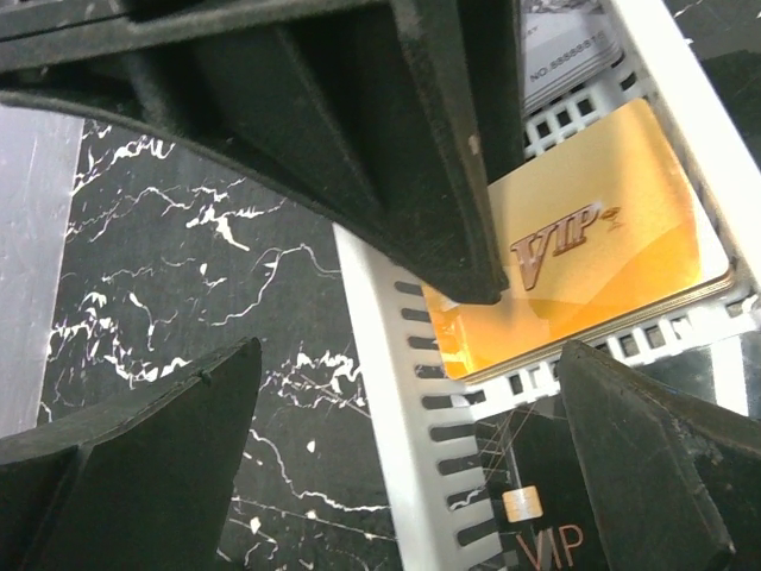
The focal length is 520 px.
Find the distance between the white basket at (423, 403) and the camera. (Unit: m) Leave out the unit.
0.149
